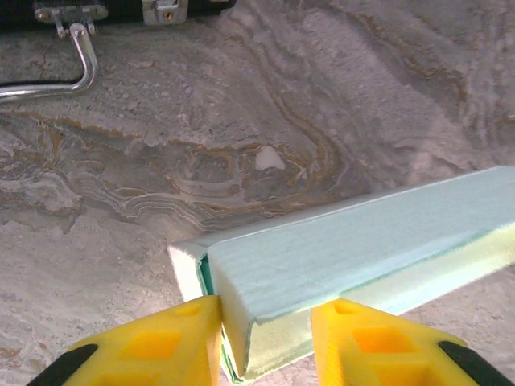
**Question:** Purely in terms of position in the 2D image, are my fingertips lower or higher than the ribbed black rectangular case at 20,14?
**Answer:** lower

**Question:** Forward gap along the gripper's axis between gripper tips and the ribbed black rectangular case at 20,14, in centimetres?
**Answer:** roughly 11.8 centimetres

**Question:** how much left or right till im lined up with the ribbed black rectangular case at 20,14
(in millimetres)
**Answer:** left by 129 millimetres

